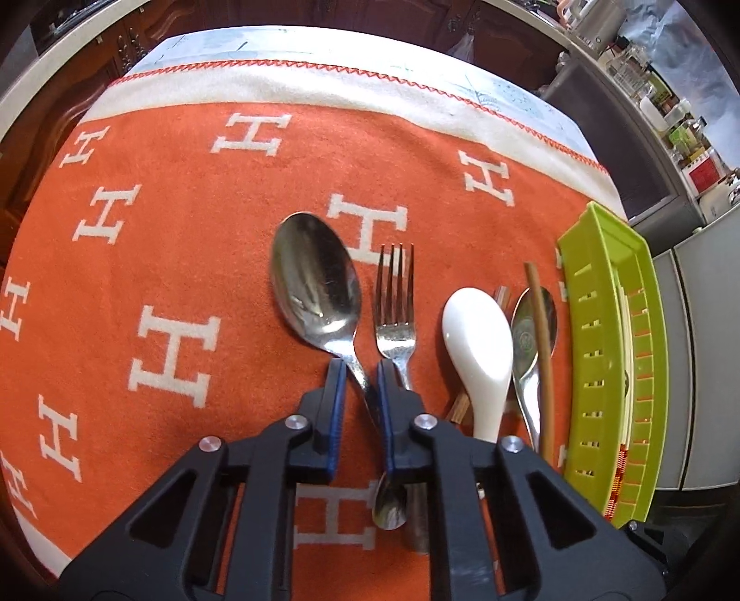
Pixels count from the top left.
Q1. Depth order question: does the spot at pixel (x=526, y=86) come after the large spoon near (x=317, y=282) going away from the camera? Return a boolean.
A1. true

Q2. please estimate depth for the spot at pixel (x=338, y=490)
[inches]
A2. approx. 4.3 in

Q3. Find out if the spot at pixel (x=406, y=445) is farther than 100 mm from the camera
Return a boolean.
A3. false

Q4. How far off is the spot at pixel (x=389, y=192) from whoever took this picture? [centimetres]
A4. approx. 16.6 cm

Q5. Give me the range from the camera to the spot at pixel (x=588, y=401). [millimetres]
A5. approx. 134 mm

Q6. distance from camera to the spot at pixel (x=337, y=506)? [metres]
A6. approx. 0.107 m

